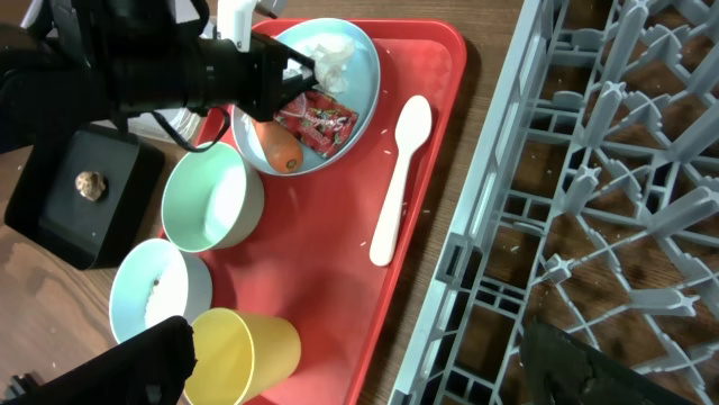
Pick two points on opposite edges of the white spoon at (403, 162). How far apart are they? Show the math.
Actual size ≈ 15.8 cm
Opposite edges: (373, 262), (423, 97)
Size in pixels = √((423 − 373)² + (262 − 97)²) = 172 px
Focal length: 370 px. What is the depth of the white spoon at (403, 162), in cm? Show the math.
Depth = focal length × actual size ÷ size in pixels = 370 × 15.8 ÷ 172 = 34.0 cm
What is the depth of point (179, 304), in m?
0.409
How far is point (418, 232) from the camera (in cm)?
32.3
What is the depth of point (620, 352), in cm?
24.2
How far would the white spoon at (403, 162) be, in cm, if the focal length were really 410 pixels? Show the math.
Depth = focal length × actual size ÷ size in pixels = 410 × 15.8 ÷ 172 = 37.7 cm
